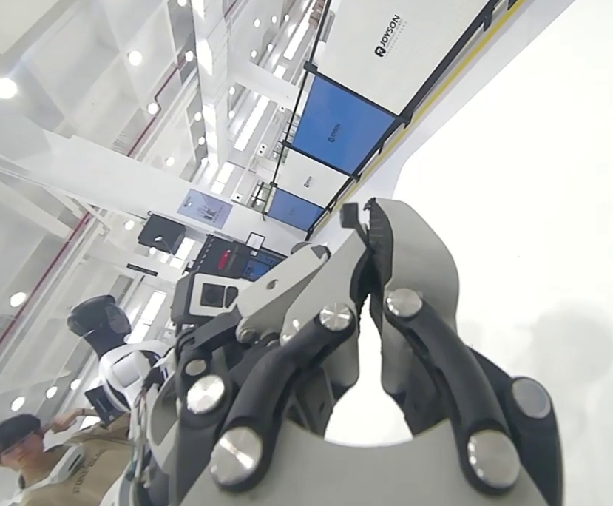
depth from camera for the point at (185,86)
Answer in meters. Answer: 5.309 meters.
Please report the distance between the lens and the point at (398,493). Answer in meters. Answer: 0.057 meters.
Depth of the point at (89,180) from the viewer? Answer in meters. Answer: 3.736 meters.
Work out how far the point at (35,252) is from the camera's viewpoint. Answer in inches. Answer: 194.0 inches.
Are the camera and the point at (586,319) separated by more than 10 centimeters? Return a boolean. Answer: True
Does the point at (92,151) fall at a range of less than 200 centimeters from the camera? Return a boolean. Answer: False
